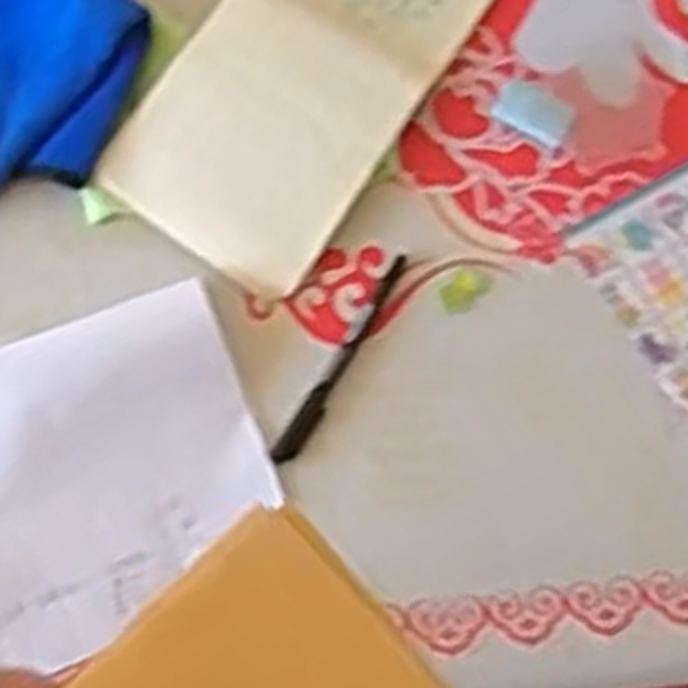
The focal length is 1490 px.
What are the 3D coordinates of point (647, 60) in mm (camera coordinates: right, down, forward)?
(179, -167, 871)

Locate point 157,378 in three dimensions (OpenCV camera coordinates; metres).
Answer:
(-0.101, 0.019, 0.808)

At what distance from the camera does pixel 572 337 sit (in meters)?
0.829

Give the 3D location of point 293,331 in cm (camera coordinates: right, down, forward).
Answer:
(-2.8, -0.7, 82.3)

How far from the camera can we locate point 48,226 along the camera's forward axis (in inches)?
32.72

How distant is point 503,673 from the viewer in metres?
0.778

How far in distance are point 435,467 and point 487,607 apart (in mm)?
79

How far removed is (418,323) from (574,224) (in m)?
0.109

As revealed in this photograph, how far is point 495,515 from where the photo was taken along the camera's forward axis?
2.622 feet

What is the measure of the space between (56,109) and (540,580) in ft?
1.223

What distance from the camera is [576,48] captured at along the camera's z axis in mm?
874

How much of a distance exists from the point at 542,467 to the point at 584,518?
0.035 metres

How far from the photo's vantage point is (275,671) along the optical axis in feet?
1.375

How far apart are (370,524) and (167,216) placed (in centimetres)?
20.5

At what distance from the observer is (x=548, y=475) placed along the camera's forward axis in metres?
0.805

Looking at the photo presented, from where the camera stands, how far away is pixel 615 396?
819 millimetres

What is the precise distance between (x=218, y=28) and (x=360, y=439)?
0.249 metres

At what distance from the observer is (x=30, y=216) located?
2.728 ft
